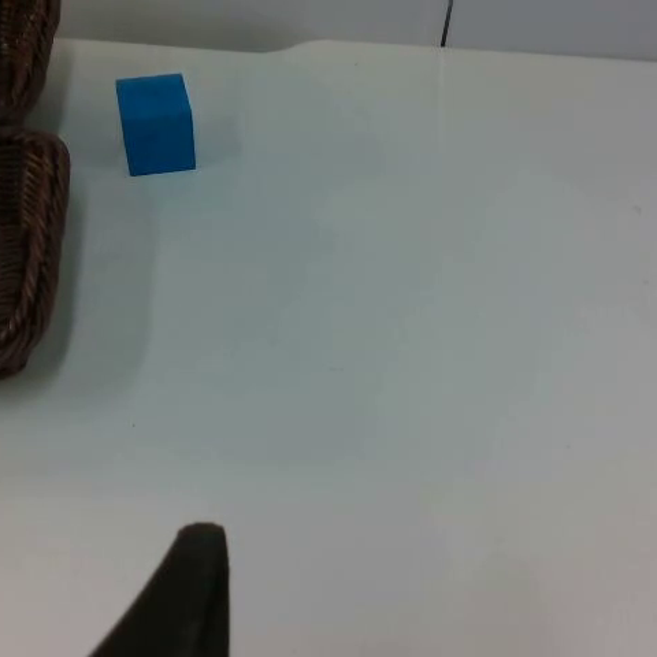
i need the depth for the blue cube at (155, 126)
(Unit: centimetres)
Estimated at 58.0 cm.
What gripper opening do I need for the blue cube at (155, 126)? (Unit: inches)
Just about 1.9 in.
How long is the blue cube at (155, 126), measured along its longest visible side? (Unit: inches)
About 2.7 in, I think.
